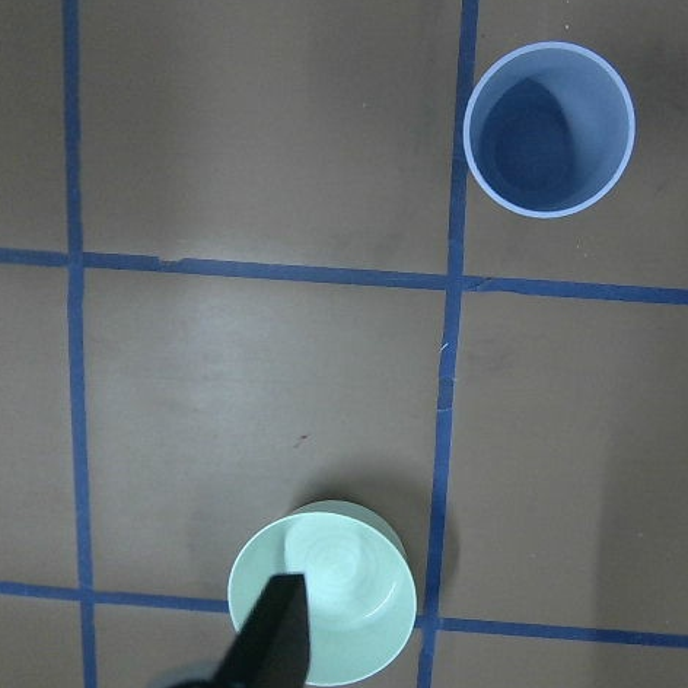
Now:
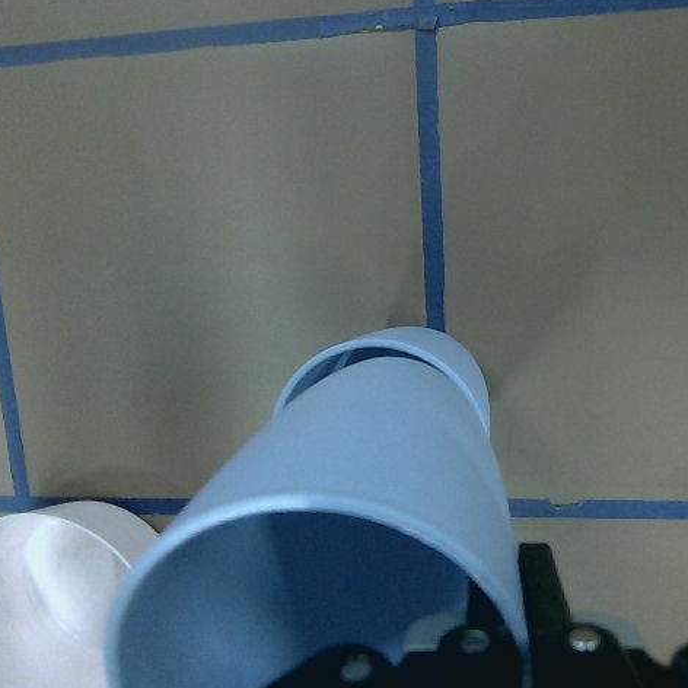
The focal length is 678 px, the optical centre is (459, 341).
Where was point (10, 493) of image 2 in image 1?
out of view
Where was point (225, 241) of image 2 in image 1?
out of view
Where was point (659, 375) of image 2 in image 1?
[239, 160]
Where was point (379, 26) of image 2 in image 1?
out of view
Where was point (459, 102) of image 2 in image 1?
out of view
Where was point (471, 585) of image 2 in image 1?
on the gripper
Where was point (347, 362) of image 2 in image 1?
out of view
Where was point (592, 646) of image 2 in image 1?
on the gripper
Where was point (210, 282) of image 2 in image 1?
out of view
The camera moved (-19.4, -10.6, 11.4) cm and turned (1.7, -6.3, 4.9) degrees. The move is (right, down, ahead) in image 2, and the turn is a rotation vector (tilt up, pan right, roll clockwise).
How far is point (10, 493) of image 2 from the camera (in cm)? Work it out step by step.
In image 1: out of view, so can't triangulate
Estimated depth ≈ 38.0 cm
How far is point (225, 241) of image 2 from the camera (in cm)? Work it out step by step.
In image 1: out of view, so can't triangulate
Estimated depth ≈ 34.0 cm
